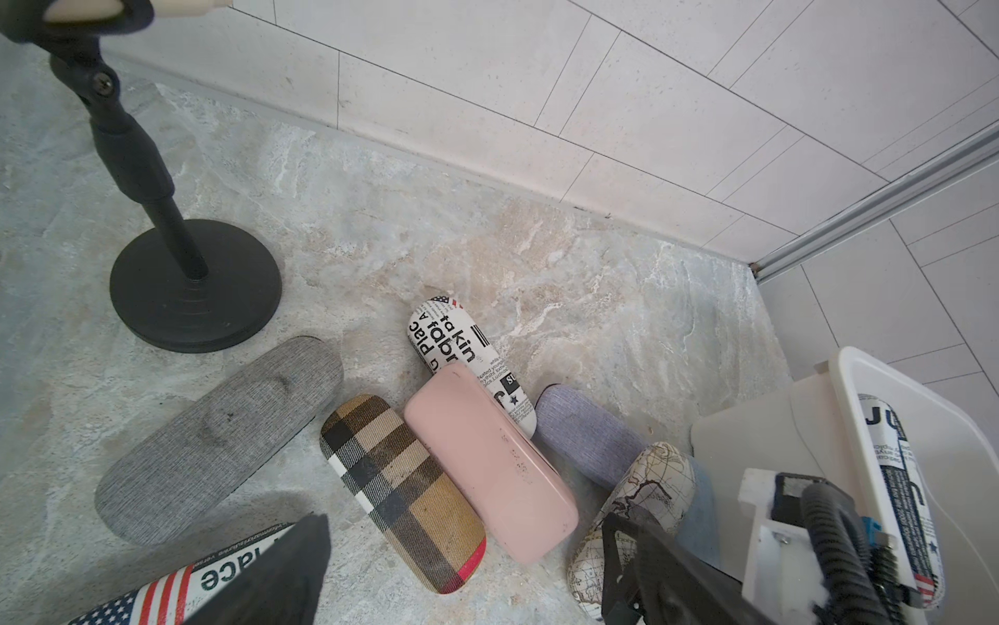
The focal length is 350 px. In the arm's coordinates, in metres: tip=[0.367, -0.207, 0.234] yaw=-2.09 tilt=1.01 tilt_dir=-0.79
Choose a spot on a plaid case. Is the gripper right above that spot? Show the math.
Plaid case: pixel (399, 487)
Going straight down, the gripper lands at: (382, 525)
Gap right in the picture ≈ 0.009 m
Gap up in the picture ≈ 0.023 m
Picture right, in the arm's axes = (cos(yaw), sin(yaw)) = (cos(-2.09), sin(-2.09)) = (-0.496, -0.868)
Picture up, in the arm's axes = (-sin(yaw), cos(yaw)) = (0.868, -0.496)
Move = gap right * picture right + gap up * picture up = 0.009 * (-0.496, -0.868) + 0.023 * (0.868, -0.496) = (0.015, -0.019) m
Goal = tip + move = (0.367, -0.207) + (0.015, -0.019) = (0.382, -0.226) m
Length of the move = sqrt(0.015^2 + (-0.019)^2) = 0.024 m
Lined up (within 0.02 m)? 0.024 >= 0.02, so no
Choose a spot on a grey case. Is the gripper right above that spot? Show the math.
Grey case: pixel (216, 438)
Going straight down, the gripper lands at: (382, 525)
Gap right in the picture ≈ -0.116 m
Gap up in the picture ≈ 0.049 m
Picture right, in the arm's axes = (cos(yaw), sin(yaw)) = (cos(-2.09), sin(-2.09)) = (-0.496, -0.868)
Picture up, in the arm's axes = (-sin(yaw), cos(yaw)) = (0.868, -0.496)
Move = gap right * picture right + gap up * picture up = -0.116 * (-0.496, -0.868) + 0.049 * (0.868, -0.496) = (0.100, 0.076) m
Goal = tip + move = (0.367, -0.207) + (0.100, 0.076) = (0.467, -0.131) m
Length of the move = sqrt(0.100^2 + 0.076^2) = 0.126 m
Lined up (within 0.02 m)? 0.126 >= 0.02, so no
